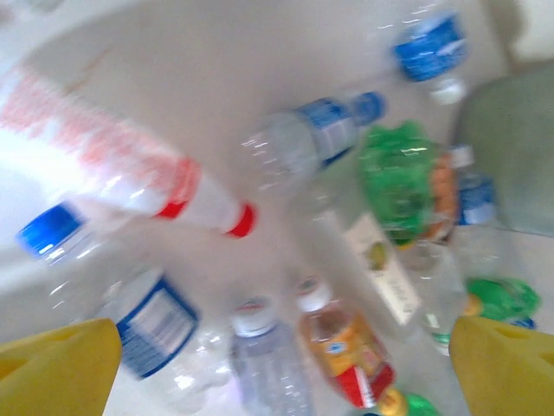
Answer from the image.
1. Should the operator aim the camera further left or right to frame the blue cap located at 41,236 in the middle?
Left
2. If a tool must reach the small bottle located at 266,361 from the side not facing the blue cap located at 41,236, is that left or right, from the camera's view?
Right
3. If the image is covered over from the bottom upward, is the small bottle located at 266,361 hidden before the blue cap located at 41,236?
Yes
